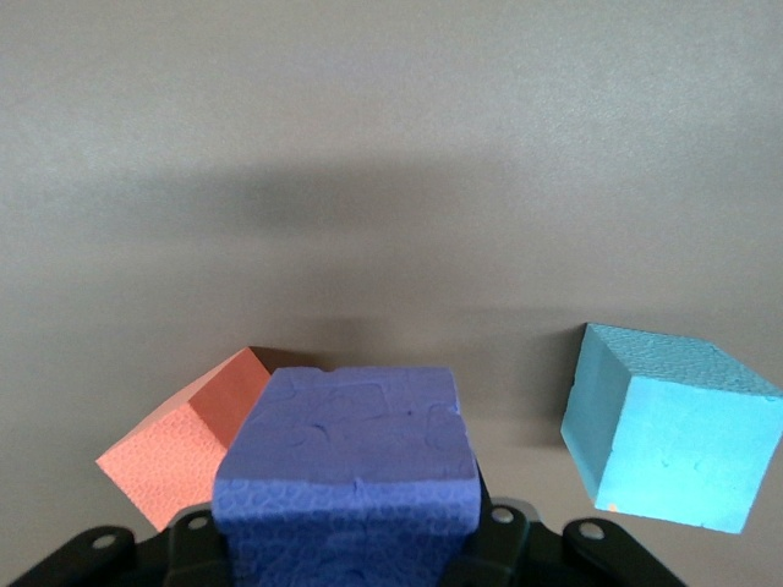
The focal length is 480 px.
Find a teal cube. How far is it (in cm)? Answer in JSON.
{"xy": [673, 442], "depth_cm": 17.6}
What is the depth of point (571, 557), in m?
0.10
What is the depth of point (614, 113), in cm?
19.7
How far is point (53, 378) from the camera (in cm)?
26.9
